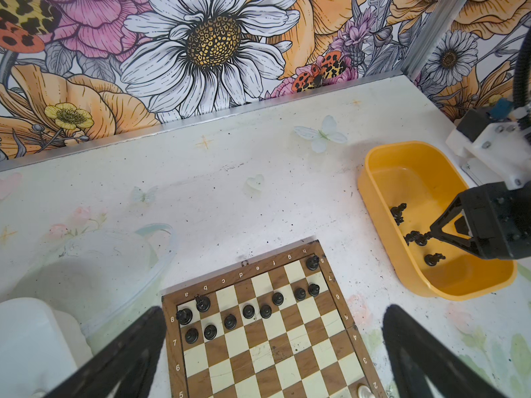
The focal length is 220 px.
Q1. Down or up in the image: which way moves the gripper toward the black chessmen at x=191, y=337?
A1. Down.

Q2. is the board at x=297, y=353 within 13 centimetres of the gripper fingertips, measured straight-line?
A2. No.

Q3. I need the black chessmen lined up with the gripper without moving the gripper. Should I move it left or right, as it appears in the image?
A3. Right.

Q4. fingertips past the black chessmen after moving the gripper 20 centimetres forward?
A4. Yes.

